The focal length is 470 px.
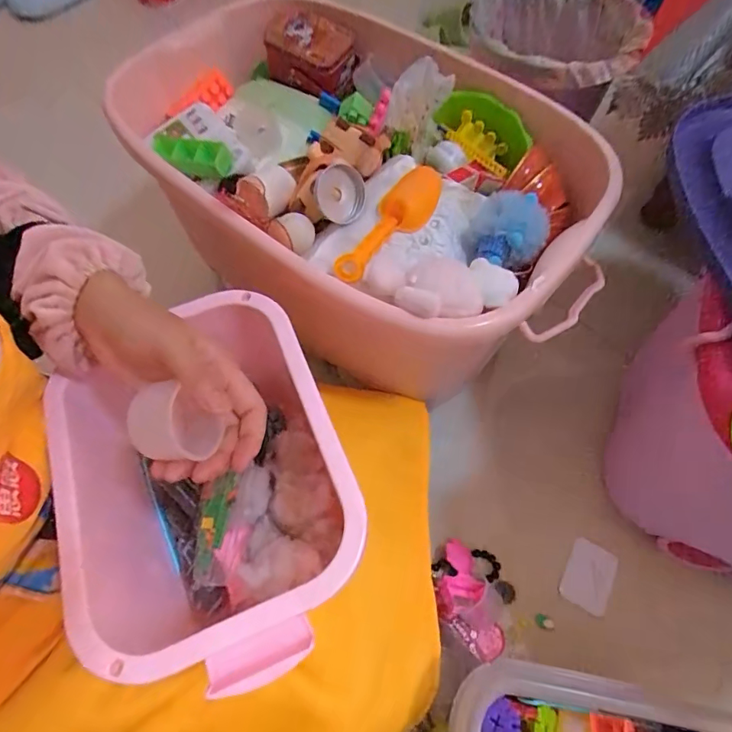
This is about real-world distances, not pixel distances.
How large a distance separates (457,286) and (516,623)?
0.410 meters

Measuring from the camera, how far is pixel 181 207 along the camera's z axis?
0.473 metres

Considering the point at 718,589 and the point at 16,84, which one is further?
the point at 16,84

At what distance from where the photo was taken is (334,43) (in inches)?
21.30

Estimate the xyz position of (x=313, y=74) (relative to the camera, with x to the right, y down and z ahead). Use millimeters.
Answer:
(-61, -338, 542)

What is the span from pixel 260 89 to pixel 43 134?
0.867m

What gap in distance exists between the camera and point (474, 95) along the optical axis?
53.3 cm

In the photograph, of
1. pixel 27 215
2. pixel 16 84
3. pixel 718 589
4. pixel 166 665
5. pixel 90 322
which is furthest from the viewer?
pixel 16 84

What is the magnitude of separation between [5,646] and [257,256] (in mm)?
357

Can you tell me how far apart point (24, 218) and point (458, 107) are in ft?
1.385

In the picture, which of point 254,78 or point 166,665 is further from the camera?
point 254,78

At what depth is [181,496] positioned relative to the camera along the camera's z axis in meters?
0.404

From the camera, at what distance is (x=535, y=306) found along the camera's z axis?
40.1 cm

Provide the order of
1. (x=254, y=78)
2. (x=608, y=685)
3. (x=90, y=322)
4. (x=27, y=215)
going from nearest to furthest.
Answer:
(x=90, y=322)
(x=27, y=215)
(x=608, y=685)
(x=254, y=78)

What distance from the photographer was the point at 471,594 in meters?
0.531

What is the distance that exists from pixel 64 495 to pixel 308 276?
24.3 centimetres

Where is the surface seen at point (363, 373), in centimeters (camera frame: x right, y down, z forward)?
(-0.3, 0.8, 53.6)

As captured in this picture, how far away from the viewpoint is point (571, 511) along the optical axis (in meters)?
0.590

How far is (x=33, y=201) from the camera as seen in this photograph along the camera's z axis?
33.6cm

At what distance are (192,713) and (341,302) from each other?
1.165ft

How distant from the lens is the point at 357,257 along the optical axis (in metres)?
0.435

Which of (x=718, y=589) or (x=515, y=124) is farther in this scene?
(x=718, y=589)

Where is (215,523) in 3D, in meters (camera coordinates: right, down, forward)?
(-0.120, 0.126, 0.374)
